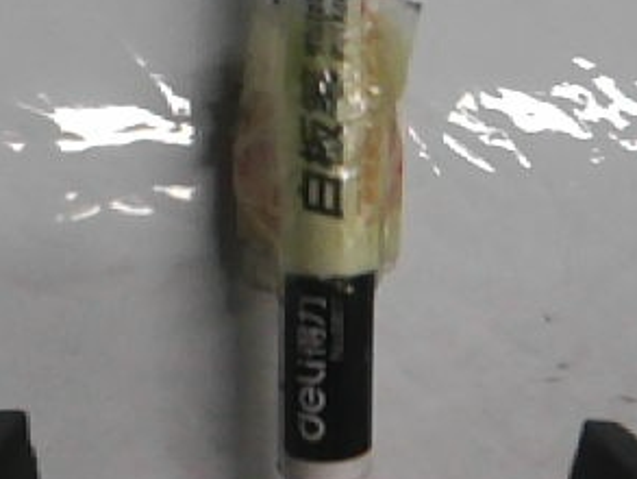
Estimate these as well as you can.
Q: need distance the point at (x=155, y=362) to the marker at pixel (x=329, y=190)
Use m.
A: 0.039 meters
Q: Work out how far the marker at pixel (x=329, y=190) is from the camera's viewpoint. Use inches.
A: 6.2 inches
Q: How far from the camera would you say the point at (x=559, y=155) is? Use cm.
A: 19.2 centimeters
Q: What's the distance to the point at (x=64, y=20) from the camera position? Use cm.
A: 15.4 centimeters
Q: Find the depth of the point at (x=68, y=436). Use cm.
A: 16.3 centimeters
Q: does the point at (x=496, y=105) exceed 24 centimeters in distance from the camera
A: no
